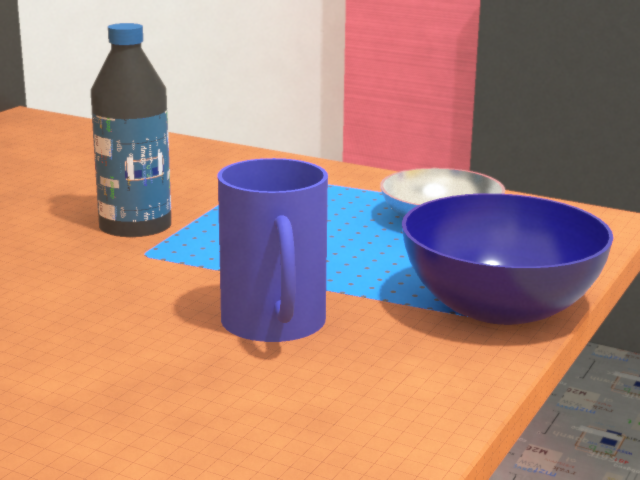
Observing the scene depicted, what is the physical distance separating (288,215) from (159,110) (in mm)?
249

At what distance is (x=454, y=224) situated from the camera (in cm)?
92.7

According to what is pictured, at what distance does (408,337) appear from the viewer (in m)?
0.831

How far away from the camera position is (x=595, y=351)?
98.56 inches

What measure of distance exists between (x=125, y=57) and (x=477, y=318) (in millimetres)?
377

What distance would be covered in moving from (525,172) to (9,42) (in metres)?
1.379

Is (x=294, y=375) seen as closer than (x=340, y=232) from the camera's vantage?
Yes

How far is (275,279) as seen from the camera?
31.63 inches

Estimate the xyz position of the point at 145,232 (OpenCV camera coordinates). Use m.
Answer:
(-0.155, -0.007, 1.012)

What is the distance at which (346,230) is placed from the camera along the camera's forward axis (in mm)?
1031

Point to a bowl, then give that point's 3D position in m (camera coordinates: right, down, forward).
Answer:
(505, 243), at (0.152, 0.003, 0.931)

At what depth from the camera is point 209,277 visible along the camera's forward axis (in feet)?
3.048

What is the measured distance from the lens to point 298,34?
3.286m

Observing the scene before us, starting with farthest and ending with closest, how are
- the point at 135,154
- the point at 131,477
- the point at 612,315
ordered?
1. the point at 612,315
2. the point at 135,154
3. the point at 131,477

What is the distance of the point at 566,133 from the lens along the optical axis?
94.94 inches

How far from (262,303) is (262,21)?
8.270 feet

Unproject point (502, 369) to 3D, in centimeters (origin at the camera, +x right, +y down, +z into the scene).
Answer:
(12.6, 9.0, 78.6)

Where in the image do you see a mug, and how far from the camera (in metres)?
(273, 248), 0.795 metres

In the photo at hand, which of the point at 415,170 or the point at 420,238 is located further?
the point at 415,170
